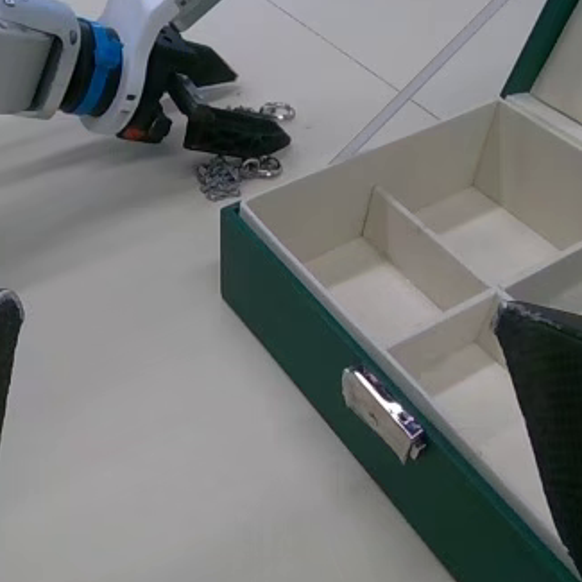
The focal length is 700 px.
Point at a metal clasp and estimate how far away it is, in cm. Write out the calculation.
Pixel: (368, 394)
Edge pixels: (344, 372), (420, 450)
Span in pixels = √((420 - 344)² + (450 - 372)²) = 109 px
True span ≈ 3.6 cm
Depth = focal length · true span / span in pixels = 700 · 3.6 / 109 = 23.1 cm
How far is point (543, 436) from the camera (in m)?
0.089
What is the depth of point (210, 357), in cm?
31.6
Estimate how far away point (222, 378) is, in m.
0.308
